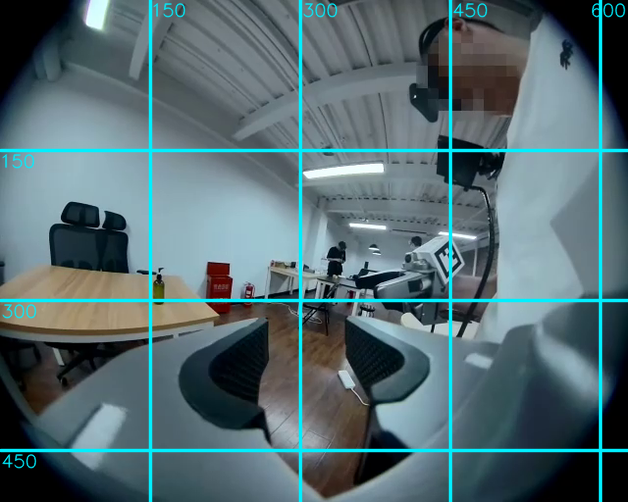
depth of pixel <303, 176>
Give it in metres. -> 2.40 m.
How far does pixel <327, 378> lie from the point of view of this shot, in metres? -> 0.83 m.
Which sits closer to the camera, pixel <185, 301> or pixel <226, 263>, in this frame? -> Pixel <185, 301>.
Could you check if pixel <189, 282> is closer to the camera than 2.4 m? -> Yes.
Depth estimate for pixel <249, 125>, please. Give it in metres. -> 1.15 m.
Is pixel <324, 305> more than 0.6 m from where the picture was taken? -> Yes.
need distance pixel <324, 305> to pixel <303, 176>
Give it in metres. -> 2.07 m.
